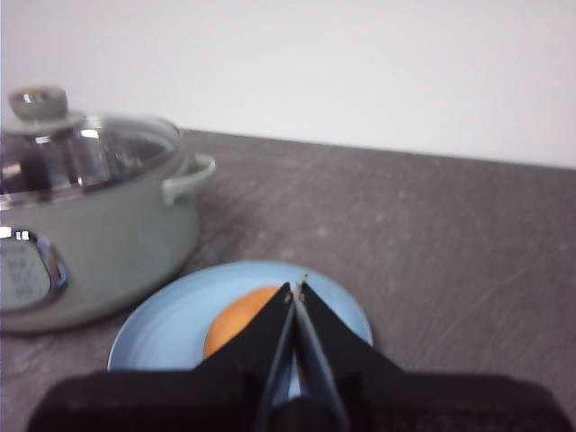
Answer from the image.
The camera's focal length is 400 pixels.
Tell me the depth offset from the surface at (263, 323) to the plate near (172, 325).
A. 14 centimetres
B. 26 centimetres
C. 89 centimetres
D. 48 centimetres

B. 26 centimetres

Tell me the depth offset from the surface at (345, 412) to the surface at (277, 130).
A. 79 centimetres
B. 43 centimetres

A. 79 centimetres

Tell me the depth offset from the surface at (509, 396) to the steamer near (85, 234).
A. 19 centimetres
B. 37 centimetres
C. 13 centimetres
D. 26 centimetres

D. 26 centimetres

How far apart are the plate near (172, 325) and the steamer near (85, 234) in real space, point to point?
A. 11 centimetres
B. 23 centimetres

A. 11 centimetres

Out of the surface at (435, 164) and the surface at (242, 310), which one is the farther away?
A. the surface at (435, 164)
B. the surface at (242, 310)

A. the surface at (435, 164)

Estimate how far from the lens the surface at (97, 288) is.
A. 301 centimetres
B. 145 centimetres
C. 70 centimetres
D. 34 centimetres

D. 34 centimetres

